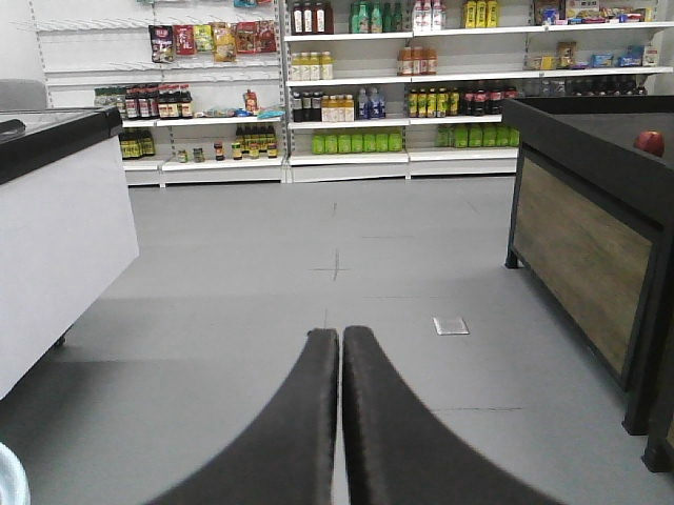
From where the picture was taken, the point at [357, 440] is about 9 cm away.
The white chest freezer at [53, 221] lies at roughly 134 cm from the camera.
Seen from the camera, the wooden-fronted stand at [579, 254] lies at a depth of 167 cm.
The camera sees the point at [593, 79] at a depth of 385 cm.
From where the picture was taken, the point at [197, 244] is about 285 cm away.
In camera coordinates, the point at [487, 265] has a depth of 245 cm.
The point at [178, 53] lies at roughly 397 cm from the camera.
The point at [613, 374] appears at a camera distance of 149 cm.
